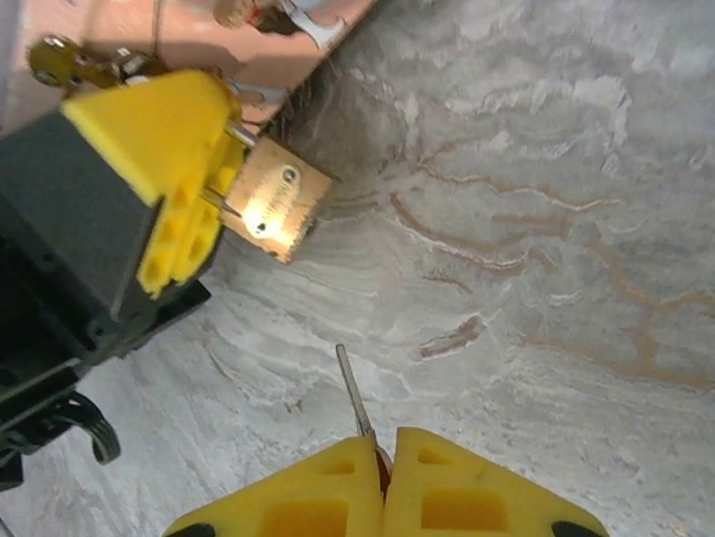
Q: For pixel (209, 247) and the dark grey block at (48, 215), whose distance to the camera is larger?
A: pixel (209, 247)
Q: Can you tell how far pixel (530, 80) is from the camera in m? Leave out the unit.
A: 0.137
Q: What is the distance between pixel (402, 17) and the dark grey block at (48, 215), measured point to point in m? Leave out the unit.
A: 0.121
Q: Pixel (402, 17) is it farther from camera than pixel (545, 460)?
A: Yes.
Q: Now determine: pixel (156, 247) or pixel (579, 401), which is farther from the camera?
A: pixel (156, 247)
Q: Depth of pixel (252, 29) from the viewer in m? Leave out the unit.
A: 0.158
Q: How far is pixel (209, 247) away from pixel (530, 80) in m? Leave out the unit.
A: 0.116
